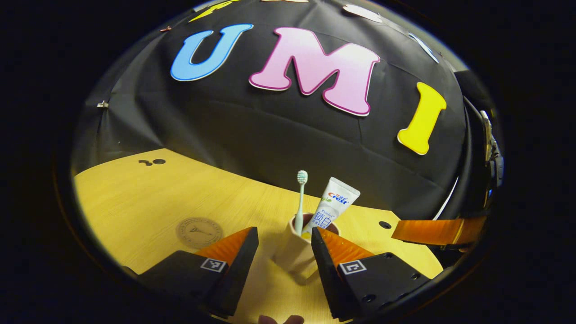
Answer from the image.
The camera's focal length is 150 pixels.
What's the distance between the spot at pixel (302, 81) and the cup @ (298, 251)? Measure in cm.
I get 44 centimeters.
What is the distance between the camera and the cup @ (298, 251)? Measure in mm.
About 166 millimeters from the camera.
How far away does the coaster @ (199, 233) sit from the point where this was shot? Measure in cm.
I'd estimate 21 centimeters.
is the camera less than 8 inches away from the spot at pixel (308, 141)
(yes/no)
No
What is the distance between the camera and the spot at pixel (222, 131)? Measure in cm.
The depth is 44 centimeters.
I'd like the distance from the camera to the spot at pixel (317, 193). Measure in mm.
Around 509 millimeters.
